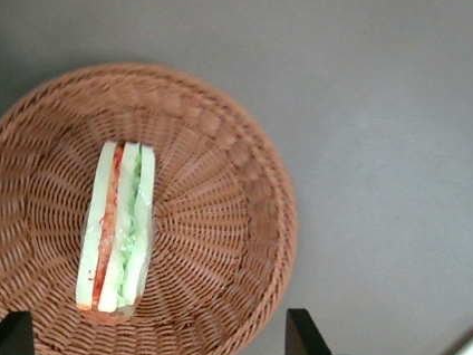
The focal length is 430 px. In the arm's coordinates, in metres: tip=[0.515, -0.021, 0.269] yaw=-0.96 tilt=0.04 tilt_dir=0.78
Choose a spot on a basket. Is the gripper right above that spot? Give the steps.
Basket: at (225, 207)
Going straight down, the gripper lands at: (202, 196)
Gap right in the picture: about 0.021 m
Gap up in the picture: about -0.010 m
Picture right, in the arm's axes = (cos(yaw), sin(yaw)) = (cos(-0.96), sin(-0.96)) = (0.574, -0.819)
Picture up, in the arm's axes = (-sin(yaw), cos(yaw)) = (0.819, 0.574)
Move = gap right * picture right + gap up * picture up = 0.021 * (0.574, -0.819) + (-0.010) * (0.819, 0.574) = (0.004, -0.023) m
Target = tip + move = (0.515, -0.021) + (0.004, -0.023) = (0.519, -0.044) m
Distance to move = sqrt(0.004^2 + (-0.023)^2) = 0.023 m
Lined up (within 0.02 m)? 0.023 >= 0.02, so no
